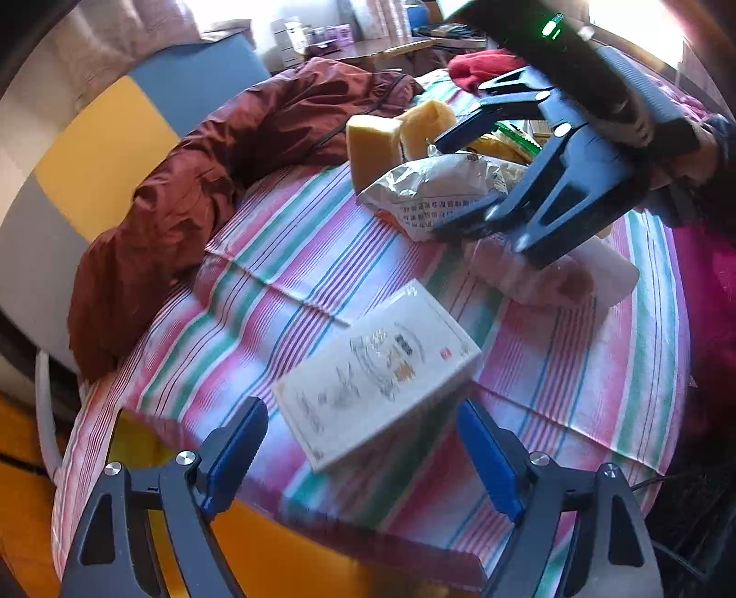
If you measured from the camera, how much farther would the dark red jacket seen at <193, 203> be than the bag seen at <433, 193>? Answer in cm. Just the number.
Answer: 6.6
Using depth, how far is the dark red jacket seen at <193, 203> from the surface at <390, 154>? Answer in cm. Just the number.
Answer: 20.7
Estimate the depth separation of the striped cloth seen at <295, 258> relative to the white box seen at <375, 373>. Answer in cm. Just the number.
Answer: 11.8
How far back from the lens is the surface at <253, 475>? Answer in cm. Just the number.
Answer: 16.6
Okay, the surface at <513, 115> versus the surface at <264, 131>: which one's closer to the camera?
Answer: surface at <513, 115>
Determine the additional camera distance of the surface at <199, 302> over the surface at <242, 347>. Answer in cm. Just the number.
Answer: 3.7
Does the gap between the lens and the surface at <372, 172> exceed 14 cm?
Answer: yes
Tell me if the surface at <390, 154> is nearer to the camera than 10 cm.
Answer: no
